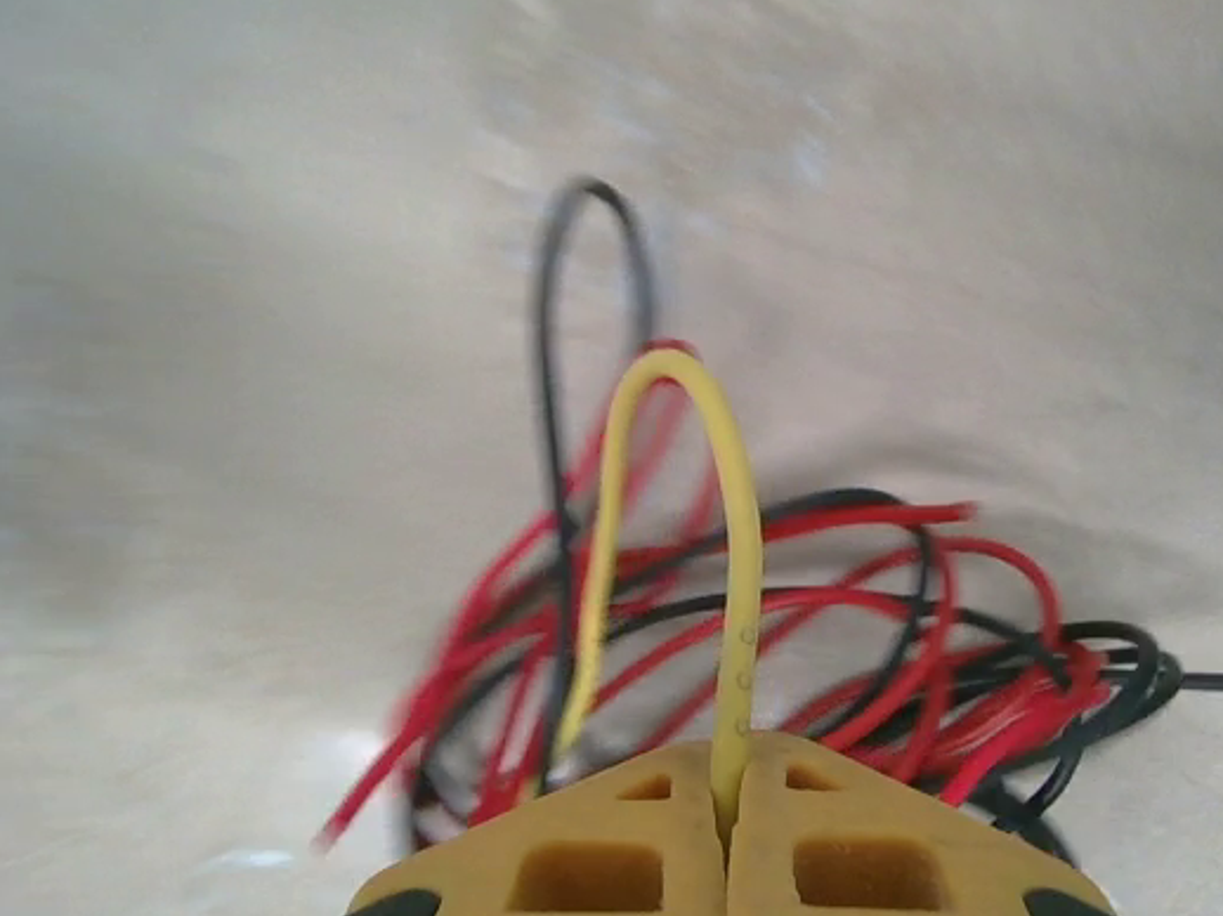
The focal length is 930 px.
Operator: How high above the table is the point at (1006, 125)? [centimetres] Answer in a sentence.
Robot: It's 0.0 centimetres up.
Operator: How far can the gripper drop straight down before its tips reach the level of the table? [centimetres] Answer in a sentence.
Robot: The tips are 10.7 centimetres up.
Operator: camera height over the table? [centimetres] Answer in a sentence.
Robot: It's 19.9 centimetres up.
